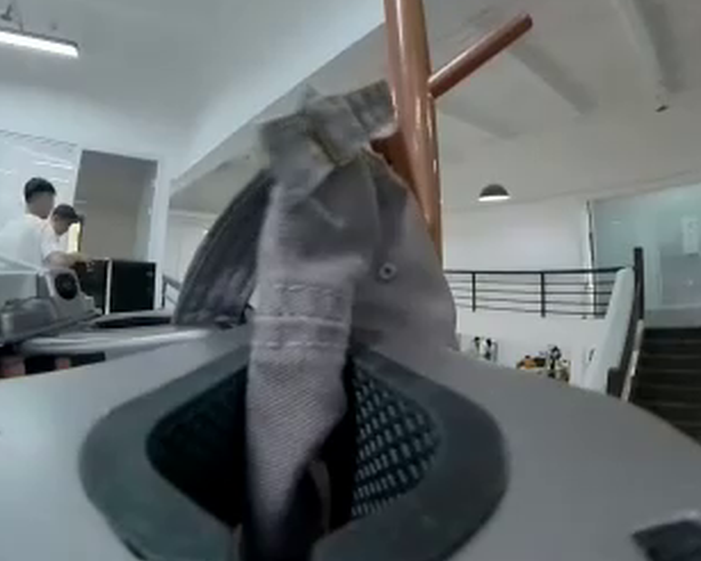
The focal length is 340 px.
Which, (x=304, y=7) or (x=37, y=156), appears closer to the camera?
(x=304, y=7)

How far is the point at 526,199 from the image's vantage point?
6149 mm

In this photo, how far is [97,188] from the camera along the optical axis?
3.435 m

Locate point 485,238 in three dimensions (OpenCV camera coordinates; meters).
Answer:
(2.727, -0.753, 6.903)

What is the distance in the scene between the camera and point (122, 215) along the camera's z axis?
367.2 cm

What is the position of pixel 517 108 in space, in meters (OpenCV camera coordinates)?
(2.712, -2.516, 4.739)

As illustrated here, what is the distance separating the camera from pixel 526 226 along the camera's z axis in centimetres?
629.2

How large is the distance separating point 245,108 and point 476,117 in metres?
4.375

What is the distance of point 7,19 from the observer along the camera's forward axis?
6.359ft

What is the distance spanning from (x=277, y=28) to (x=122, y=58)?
3112mm

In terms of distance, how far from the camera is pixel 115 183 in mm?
3537

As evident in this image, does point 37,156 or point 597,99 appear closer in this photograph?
point 37,156

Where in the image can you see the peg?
[482,53]

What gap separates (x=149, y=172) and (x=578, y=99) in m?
6.275

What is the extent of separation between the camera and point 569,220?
18.848 ft

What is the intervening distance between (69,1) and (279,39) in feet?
9.325

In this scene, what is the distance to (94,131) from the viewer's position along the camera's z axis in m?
3.003

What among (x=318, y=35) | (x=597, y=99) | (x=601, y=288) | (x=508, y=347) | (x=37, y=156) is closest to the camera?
(x=318, y=35)
